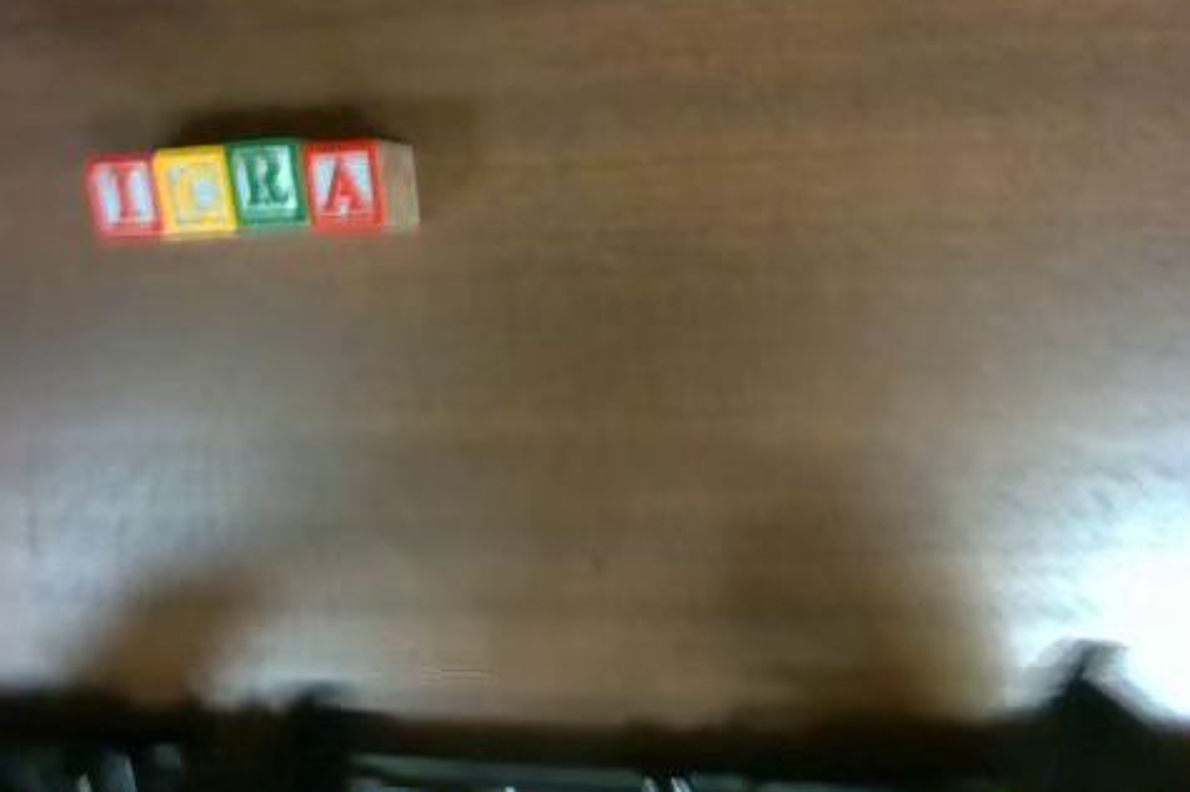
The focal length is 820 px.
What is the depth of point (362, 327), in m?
0.338
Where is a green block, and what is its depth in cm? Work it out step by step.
Pixel: (264, 161)
Edge pixels: (261, 140), (271, 227)
Size in the image = sqrt((271 - 261)^2 + (227 - 140)^2) = 88 px
Actual size ≈ 3.1 cm
Distance from the camera = focal length * actual size / size in the image = 820 * 3.1 / 88 = 28.9 cm
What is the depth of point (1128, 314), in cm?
29.2
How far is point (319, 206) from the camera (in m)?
0.296
